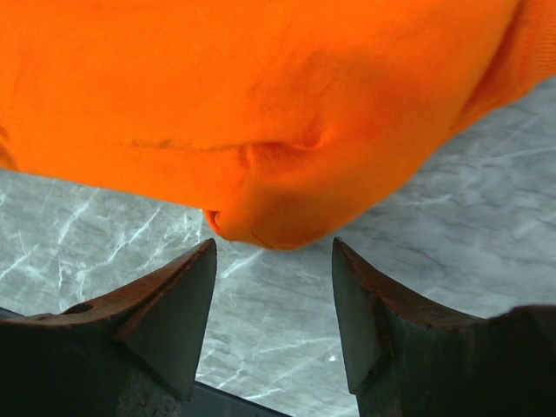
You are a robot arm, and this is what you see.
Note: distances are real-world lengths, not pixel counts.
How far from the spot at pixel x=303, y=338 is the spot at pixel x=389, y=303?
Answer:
5.2 inches
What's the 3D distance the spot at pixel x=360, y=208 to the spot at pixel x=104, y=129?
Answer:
4.0 inches
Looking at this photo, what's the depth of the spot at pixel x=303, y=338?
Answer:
7.9 inches
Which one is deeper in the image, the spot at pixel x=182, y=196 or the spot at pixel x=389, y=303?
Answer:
the spot at pixel x=182, y=196
